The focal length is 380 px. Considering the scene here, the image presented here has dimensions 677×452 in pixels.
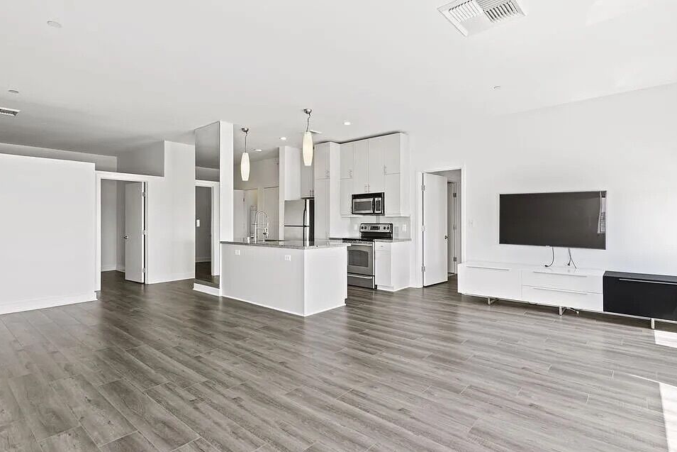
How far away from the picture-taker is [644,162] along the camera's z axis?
4.49 meters

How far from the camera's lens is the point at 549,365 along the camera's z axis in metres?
3.07

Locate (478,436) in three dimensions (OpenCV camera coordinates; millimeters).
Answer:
(789, 1182, 2067)

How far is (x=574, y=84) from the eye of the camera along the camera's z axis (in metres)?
4.34

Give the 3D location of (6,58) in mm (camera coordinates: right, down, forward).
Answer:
(-3262, -1642, 3912)

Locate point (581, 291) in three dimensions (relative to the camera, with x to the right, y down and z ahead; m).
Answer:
(2.97, 0.81, 4.46)

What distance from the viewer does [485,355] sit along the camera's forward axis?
3338 millimetres

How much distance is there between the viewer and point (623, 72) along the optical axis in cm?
398

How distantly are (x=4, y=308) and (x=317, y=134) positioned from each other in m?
5.32

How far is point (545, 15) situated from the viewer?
291cm

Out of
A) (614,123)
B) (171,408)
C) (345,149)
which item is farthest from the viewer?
(345,149)

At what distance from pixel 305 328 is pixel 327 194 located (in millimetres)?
3862

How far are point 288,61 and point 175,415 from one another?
3241 mm

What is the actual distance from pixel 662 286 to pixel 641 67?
2.35m

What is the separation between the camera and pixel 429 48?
3526 millimetres

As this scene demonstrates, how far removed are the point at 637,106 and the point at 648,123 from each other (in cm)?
26

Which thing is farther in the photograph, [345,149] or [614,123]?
[345,149]

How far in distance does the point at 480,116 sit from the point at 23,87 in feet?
19.8

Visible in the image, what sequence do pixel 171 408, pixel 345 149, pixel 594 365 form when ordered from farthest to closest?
pixel 345 149
pixel 594 365
pixel 171 408

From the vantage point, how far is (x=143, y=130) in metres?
6.84

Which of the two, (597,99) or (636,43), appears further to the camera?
(597,99)

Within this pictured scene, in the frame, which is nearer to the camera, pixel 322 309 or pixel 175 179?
pixel 322 309

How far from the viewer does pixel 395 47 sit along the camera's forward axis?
352 cm
